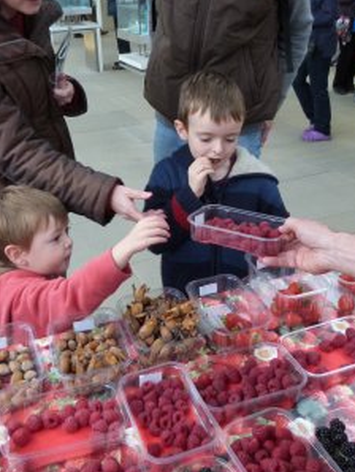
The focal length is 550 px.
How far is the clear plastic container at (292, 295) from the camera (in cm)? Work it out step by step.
Edge pixels: (250, 287), (334, 307)
True size ≈ 22.9 cm
Size in the image = sqrt((334 - 250)^2 + (307 - 287)^2) = 86 px
Distance = focal length * true size / size in the image = 550 * 22.9 / 86 = 146.5 cm
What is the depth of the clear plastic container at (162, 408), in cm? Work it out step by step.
Edge pixels: (147, 369), (185, 459)
True size ≈ 19.4 cm
Size in the image = sqrt((185 - 147)^2 + (459 - 369)^2) = 98 px
Distance = focal length * true size / size in the image = 550 * 19.4 / 98 = 108.9 cm
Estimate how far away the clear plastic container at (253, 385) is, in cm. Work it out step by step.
Edge pixels: (198, 395), (300, 368)
True size ≈ 22.4 cm
Size in the image = sqrt((300 - 198)^2 + (395 - 368)^2) = 106 px
Distance = focal length * true size / size in the image = 550 * 22.4 / 106 = 116.2 cm
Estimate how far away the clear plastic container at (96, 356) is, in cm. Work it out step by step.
Edge pixels: (97, 312), (97, 388)
True size ≈ 17.3 cm
Size in the image = 388 - 312 = 76 px
Distance = focal length * true size / size in the image = 550 * 17.3 / 76 = 125.2 cm
